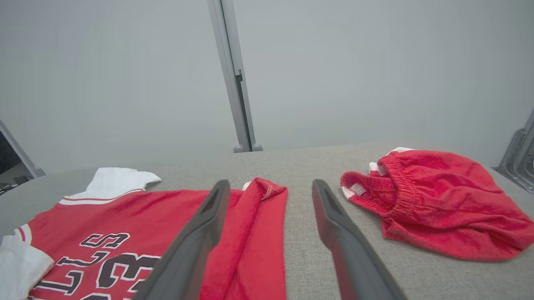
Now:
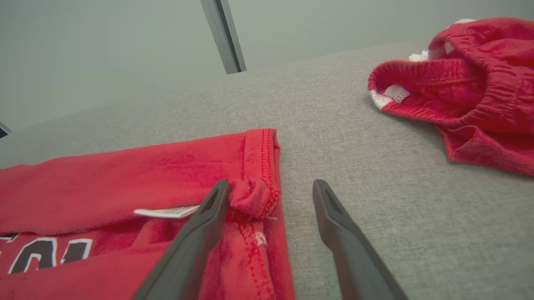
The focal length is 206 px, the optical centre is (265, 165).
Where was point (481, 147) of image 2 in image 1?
[397, 231]
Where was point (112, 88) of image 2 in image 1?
[138, 144]
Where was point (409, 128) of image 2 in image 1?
[363, 214]
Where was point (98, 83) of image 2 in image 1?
[128, 138]
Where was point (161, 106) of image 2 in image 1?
[196, 175]
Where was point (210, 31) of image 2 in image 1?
[230, 112]
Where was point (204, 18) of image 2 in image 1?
[227, 103]
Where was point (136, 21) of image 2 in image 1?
[173, 99]
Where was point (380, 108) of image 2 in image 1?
[347, 198]
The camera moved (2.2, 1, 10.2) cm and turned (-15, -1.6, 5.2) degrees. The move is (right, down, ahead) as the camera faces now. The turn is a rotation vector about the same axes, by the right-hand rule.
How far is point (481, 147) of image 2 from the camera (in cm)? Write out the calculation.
Match in image 1: (397, 231)
Lens distortion: too large to triangulate
Depth ≈ 11.3 cm
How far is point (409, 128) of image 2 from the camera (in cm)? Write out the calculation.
Match in image 1: (363, 214)
Lens distortion: small
Without the rotation = (363, 214) rotated by (15, 1.6, -5.2) degrees = (370, 150)
Parallax in x = 370 - 409 = -39 px
Pixels from centre = 370 - 265 = 105 px
Depth = (focal length * move right - pixels from centre * move ahead) / parallax = (206 * 2.2 - 105 * 10.2) / (-39) = (453.2 - 1071) / (-39) = -617.8 / (-39) = 15.8 cm
